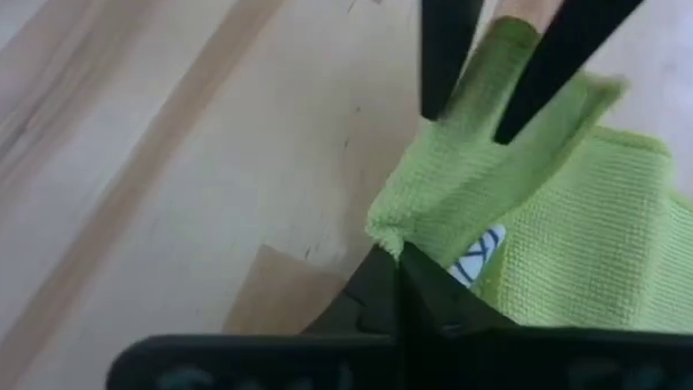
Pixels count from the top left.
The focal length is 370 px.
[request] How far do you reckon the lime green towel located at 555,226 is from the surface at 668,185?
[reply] ~44 millimetres.
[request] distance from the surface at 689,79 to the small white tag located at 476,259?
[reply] ~145 millimetres.
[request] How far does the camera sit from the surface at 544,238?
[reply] ~121 millimetres.
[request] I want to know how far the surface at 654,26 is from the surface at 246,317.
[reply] ~214 millimetres.
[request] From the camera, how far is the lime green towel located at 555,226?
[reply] ~123 millimetres.
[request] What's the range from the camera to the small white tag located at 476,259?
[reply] ~114 millimetres.
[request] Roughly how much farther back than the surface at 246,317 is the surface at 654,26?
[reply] ~74 millimetres.
